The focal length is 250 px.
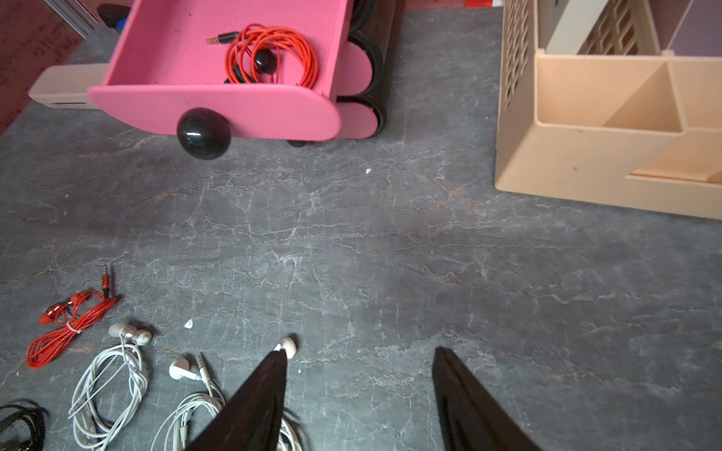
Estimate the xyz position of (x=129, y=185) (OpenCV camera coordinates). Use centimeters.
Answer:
(-31.0, -4.5, 34.7)

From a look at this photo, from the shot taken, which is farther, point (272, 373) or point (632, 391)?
point (632, 391)

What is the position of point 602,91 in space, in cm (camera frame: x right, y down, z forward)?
(20.1, -9.7, 20.6)

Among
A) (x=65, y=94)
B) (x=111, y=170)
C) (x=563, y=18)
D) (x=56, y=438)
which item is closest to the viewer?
(x=563, y=18)

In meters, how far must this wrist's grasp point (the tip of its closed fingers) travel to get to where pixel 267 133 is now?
0.147

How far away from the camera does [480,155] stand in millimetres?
279

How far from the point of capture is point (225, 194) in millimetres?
315

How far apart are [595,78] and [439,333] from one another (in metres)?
0.228

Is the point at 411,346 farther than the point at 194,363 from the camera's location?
No

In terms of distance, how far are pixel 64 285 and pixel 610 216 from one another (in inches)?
23.23

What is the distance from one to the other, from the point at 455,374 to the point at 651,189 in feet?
0.826

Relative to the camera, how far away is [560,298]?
0.707 feet

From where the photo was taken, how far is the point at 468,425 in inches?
2.54

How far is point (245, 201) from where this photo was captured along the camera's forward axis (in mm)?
306

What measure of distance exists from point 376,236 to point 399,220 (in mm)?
29

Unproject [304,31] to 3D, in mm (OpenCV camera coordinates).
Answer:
(-39, -135, 195)

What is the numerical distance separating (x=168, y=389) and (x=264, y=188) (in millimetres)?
208

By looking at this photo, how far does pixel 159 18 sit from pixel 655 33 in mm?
389

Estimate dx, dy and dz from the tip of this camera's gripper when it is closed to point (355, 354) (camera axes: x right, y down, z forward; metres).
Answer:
(-0.001, 0.060, 0.128)

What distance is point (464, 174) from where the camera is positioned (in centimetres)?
27.4

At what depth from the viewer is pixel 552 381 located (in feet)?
0.640

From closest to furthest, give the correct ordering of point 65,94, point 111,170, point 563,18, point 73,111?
1. point 563,18
2. point 111,170
3. point 65,94
4. point 73,111

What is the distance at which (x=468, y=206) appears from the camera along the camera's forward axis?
259 mm

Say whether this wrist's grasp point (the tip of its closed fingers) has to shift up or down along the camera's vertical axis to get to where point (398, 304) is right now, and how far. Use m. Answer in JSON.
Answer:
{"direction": "down", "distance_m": 0.022}

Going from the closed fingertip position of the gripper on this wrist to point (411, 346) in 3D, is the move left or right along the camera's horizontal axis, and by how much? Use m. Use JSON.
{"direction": "right", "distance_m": 0.047}

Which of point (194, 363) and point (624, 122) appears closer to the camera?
point (624, 122)

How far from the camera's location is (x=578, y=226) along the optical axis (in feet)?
0.771
